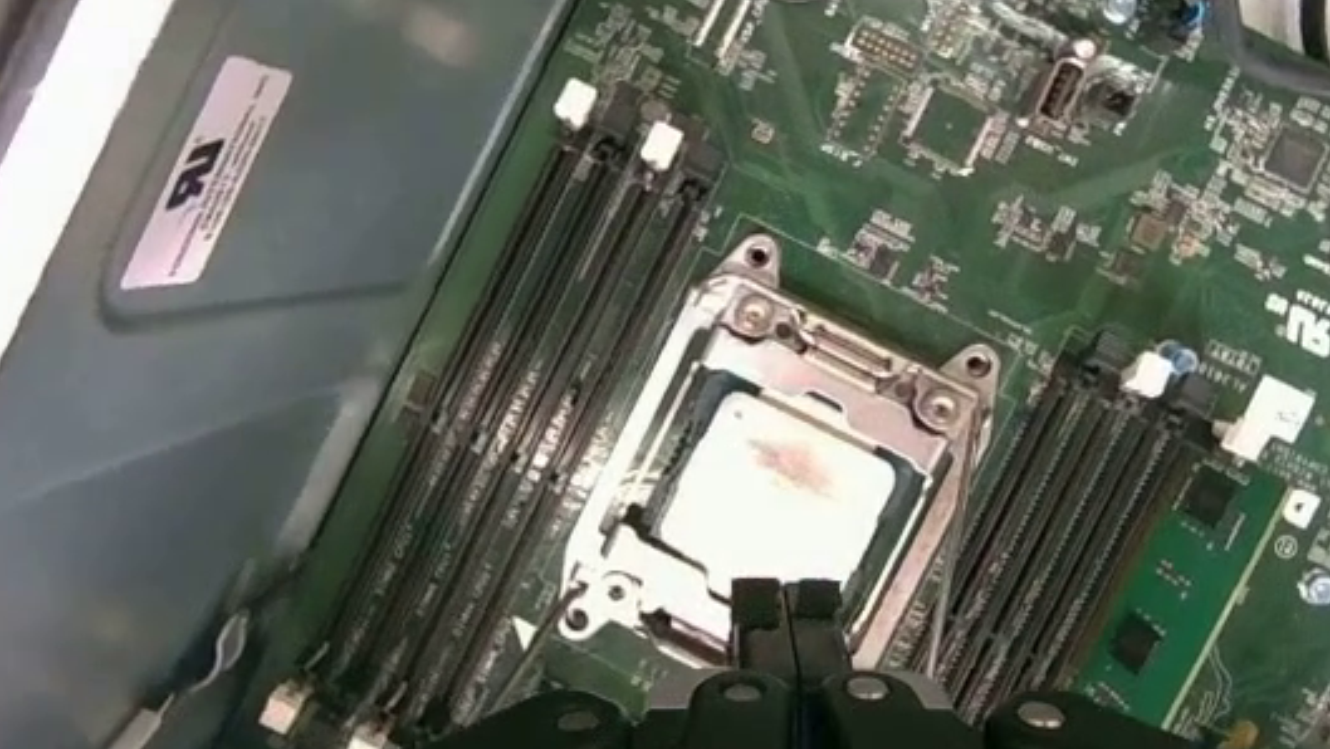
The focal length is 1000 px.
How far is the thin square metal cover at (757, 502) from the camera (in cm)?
22.2
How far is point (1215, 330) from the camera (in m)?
0.226
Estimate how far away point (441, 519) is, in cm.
22.8
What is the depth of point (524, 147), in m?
0.229
